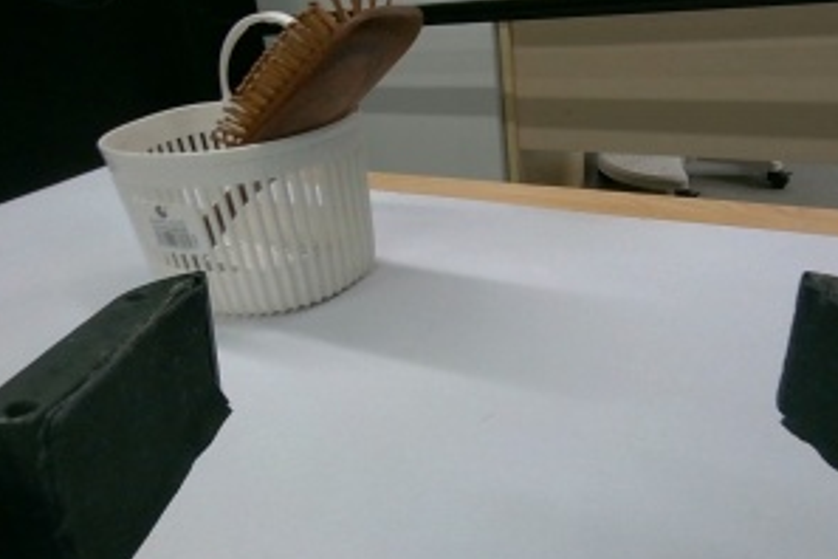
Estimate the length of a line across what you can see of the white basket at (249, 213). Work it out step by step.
Physical span: about 13.0 cm
Edges: (134, 221), (367, 192)
Apparent span = sqrt((367 - 134)^2 + (221 - 192)^2) = 235 px
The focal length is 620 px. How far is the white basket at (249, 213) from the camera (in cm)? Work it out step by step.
Distance = focal length * physical span / apparent span = 620 * 13.0 / 235 = 34.3 cm
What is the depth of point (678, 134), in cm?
139.3
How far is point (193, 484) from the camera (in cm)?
23.9
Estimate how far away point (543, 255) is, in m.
0.383
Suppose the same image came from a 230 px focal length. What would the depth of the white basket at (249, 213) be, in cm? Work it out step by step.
Distance = focal length * physical span / apparent span = 230 * 13.0 / 235 = 12.7 cm
